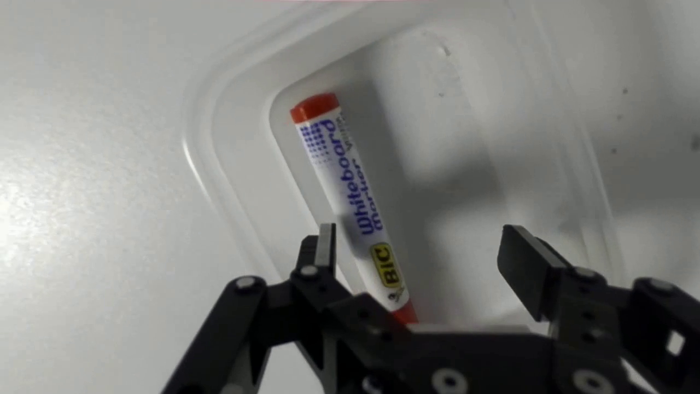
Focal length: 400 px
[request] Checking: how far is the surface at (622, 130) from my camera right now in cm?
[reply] 17.4 cm
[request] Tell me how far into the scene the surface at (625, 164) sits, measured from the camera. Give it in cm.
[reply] 17.8 cm
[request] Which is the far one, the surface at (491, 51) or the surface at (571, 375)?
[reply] The surface at (491, 51)
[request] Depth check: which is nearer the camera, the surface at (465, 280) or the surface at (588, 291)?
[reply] The surface at (588, 291)
